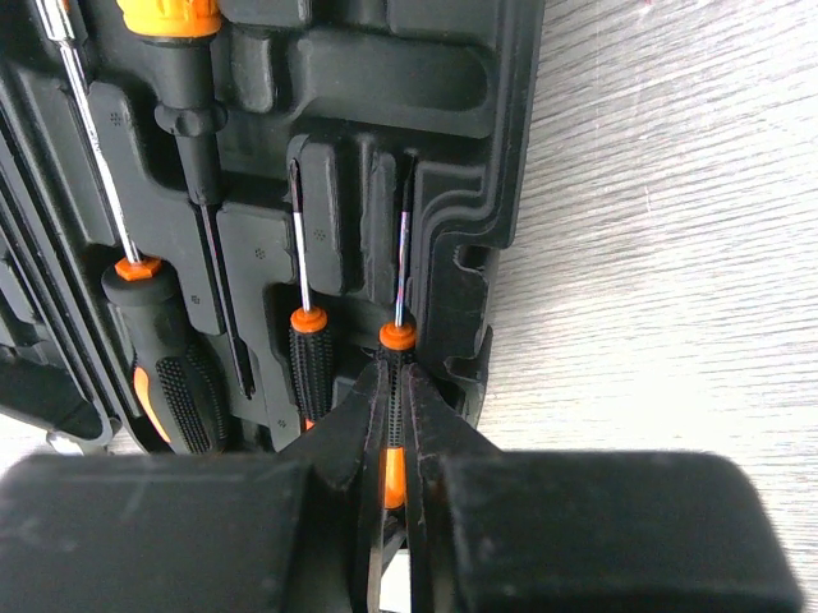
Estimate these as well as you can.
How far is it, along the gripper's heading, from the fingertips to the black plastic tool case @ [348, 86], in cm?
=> 1.9 cm.
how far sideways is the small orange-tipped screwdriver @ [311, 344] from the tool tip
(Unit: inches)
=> Close to 1.0 in to the left.
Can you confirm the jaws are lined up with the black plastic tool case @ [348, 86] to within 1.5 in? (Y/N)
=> N
